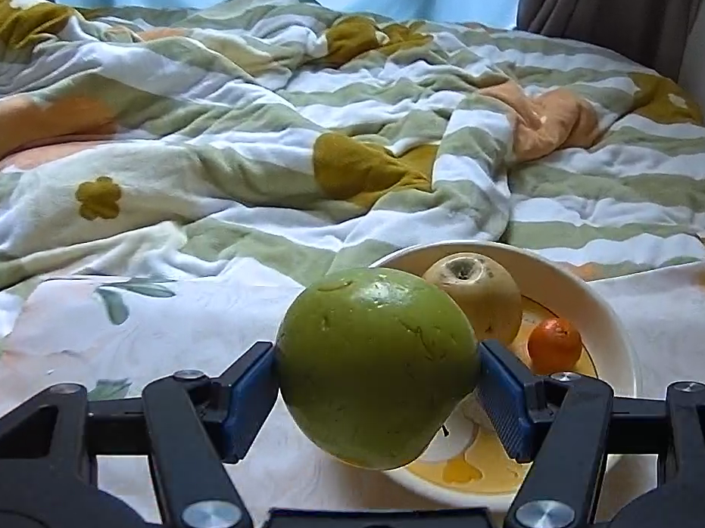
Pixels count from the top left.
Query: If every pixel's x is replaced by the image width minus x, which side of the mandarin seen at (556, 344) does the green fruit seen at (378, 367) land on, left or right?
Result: right
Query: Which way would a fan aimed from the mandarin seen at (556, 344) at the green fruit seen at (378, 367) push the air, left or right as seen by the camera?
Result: left
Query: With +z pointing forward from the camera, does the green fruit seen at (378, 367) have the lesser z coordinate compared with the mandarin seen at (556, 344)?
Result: yes
